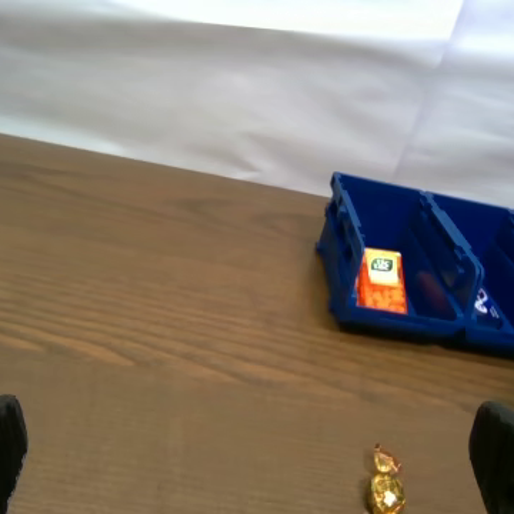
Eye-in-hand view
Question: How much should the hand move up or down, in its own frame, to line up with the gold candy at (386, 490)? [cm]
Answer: down by 16.0

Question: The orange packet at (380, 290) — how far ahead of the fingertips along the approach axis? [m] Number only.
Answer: 0.269

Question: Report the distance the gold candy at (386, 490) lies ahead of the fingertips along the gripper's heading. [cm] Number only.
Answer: 10.9

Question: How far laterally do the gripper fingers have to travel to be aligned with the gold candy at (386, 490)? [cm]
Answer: right by 7.7

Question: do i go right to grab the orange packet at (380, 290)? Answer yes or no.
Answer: yes

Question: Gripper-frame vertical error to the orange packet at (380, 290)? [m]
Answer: down by 0.122

